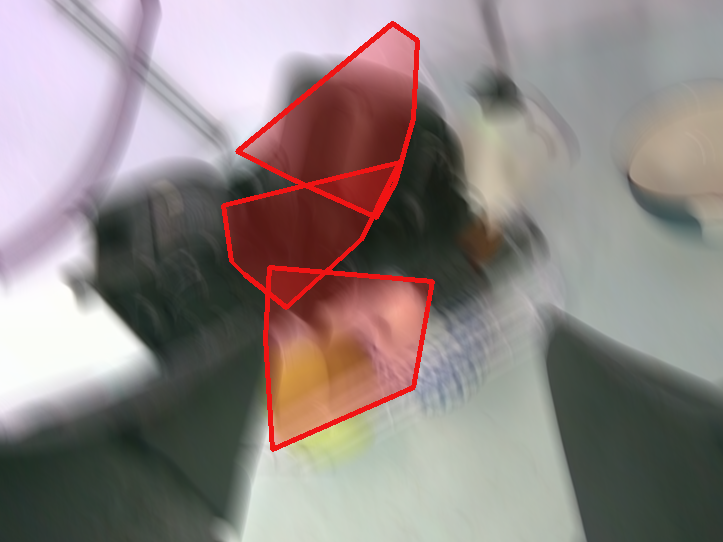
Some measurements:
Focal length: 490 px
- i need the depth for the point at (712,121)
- About 36 centimeters
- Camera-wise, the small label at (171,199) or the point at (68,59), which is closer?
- The small label at (171,199)
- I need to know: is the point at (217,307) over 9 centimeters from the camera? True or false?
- True
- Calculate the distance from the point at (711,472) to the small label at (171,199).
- About 22 centimeters
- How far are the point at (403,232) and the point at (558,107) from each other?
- About 36 centimeters
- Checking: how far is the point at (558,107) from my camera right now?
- About 52 centimeters
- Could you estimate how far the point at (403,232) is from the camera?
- About 26 centimeters
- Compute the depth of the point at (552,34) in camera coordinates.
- About 55 centimeters
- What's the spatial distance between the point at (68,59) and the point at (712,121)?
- About 87 centimeters
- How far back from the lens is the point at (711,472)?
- About 6 centimeters
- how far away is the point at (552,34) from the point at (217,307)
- About 53 centimeters
